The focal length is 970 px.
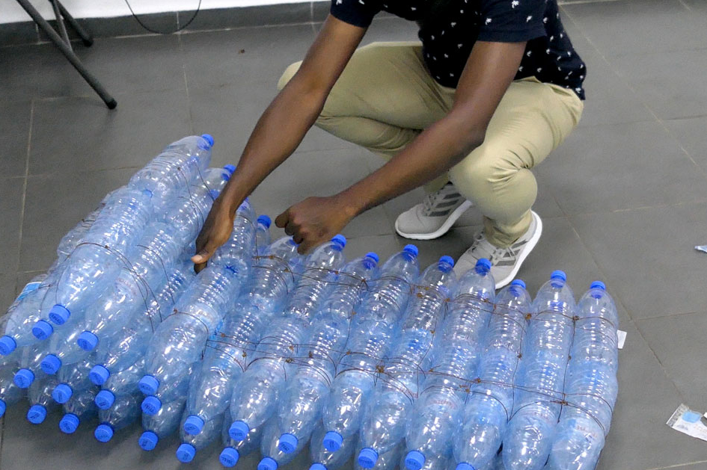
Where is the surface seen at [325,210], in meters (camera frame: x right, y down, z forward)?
(-0.06, -0.05, 2.04)

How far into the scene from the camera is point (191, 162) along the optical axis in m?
2.61

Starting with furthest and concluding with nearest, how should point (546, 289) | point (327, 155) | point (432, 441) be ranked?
point (327, 155), point (546, 289), point (432, 441)

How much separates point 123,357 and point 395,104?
0.97 metres

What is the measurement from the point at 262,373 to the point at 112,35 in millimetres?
2263

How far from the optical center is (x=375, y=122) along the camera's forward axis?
264cm

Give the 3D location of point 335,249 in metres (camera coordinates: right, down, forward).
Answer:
(-0.04, 0.04, 2.49)

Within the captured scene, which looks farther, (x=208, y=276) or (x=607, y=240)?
(x=607, y=240)

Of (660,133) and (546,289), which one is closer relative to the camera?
(546,289)

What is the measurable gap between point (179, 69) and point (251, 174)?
1642 millimetres

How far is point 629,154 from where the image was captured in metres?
3.13

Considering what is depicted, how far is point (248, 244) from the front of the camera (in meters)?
2.42

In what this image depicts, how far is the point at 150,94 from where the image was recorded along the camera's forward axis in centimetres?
353

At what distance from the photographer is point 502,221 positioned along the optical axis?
2.55 meters

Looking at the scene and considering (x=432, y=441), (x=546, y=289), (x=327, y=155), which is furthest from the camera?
(x=327, y=155)

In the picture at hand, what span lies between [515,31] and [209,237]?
806 mm

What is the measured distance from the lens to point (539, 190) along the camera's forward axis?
2976 millimetres

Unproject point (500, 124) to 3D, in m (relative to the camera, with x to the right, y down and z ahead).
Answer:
(0.37, -0.28, 2.40)

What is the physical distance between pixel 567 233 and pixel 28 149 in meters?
1.75

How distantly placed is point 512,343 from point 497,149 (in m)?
0.47

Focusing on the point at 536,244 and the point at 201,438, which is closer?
the point at 201,438

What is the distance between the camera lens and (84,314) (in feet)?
6.97

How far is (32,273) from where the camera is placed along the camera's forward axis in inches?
105
